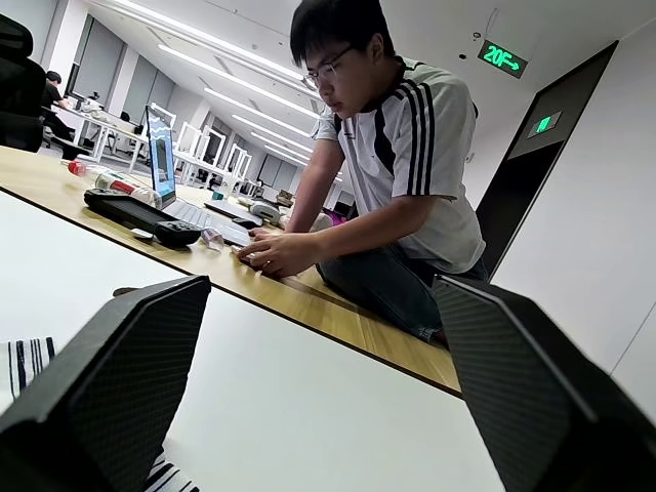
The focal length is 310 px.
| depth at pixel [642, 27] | 174.0 cm |
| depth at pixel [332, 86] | 71.2 cm |
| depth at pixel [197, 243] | 65.9 cm |
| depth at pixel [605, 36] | 192.8 cm |
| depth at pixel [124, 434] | 6.5 cm |
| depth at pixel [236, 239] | 84.8 cm |
